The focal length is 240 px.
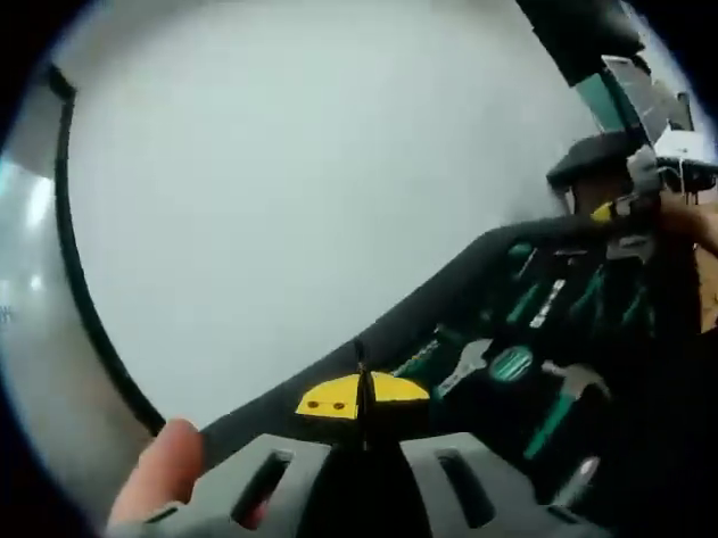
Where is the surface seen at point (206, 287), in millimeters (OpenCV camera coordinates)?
(-363, 43, 493)

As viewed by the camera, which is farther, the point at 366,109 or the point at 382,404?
the point at 366,109

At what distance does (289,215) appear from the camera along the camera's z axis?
559 millimetres

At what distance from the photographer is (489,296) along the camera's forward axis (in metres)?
0.377

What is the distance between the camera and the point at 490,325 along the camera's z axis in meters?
0.303

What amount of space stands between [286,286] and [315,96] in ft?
1.789

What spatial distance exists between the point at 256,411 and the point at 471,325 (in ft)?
1.622

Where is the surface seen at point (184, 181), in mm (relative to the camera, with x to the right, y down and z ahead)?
(-438, -219, 463)

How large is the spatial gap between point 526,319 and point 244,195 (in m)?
0.617

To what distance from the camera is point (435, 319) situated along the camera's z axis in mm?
418

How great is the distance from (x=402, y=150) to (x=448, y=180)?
0.188 metres

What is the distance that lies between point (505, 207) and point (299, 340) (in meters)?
0.890

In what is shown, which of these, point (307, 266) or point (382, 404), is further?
point (307, 266)

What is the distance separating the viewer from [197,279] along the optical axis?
0.485m

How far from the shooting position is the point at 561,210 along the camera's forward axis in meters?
1.003

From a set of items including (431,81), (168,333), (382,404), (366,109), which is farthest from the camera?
(431,81)

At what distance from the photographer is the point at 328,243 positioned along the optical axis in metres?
0.593

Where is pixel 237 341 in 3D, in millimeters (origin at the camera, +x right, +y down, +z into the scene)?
(-297, 177, 518)

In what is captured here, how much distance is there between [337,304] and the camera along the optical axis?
0.604 metres

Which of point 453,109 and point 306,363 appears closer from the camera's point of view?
point 306,363

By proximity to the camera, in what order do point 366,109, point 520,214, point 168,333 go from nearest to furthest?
1. point 168,333
2. point 366,109
3. point 520,214

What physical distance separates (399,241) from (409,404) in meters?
0.604

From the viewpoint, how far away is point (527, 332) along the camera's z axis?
0.800 ft
